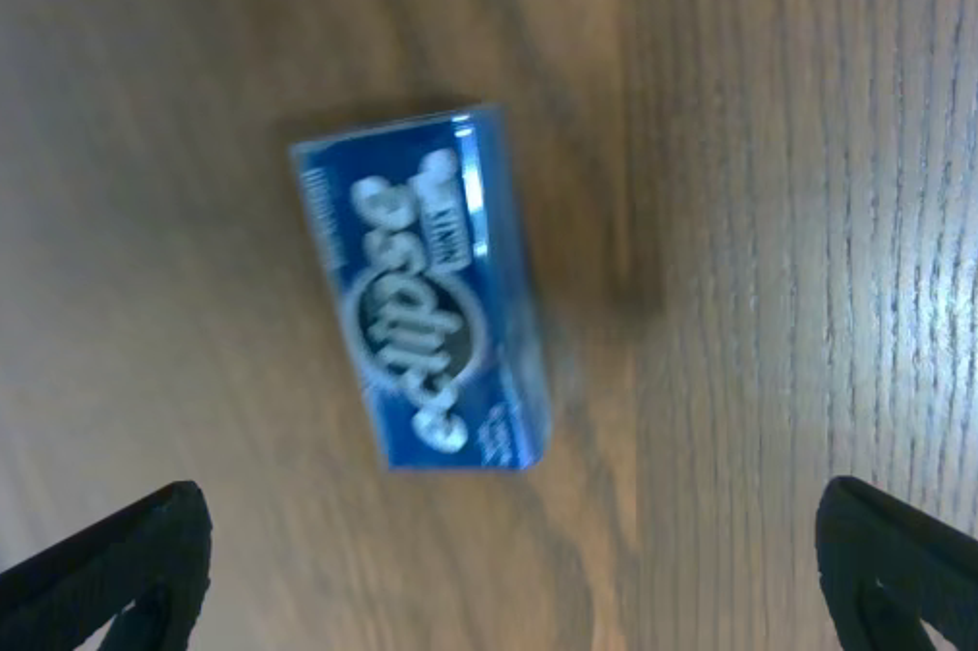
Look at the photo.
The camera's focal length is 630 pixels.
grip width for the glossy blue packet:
1.6 in.
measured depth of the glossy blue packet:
4.7 in.
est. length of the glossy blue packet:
2.9 in.
